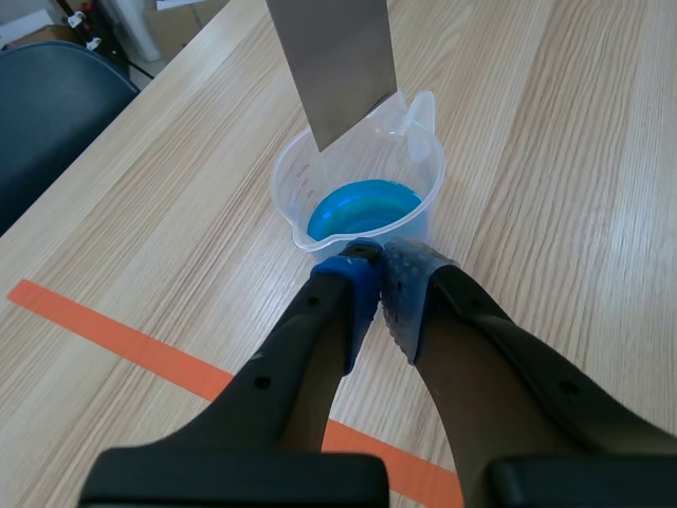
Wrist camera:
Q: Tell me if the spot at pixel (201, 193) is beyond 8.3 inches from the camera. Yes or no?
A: yes
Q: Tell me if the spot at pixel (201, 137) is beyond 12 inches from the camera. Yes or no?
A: yes
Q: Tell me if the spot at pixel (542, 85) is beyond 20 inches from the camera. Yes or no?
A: no
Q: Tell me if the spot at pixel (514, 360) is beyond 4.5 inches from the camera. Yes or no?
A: no
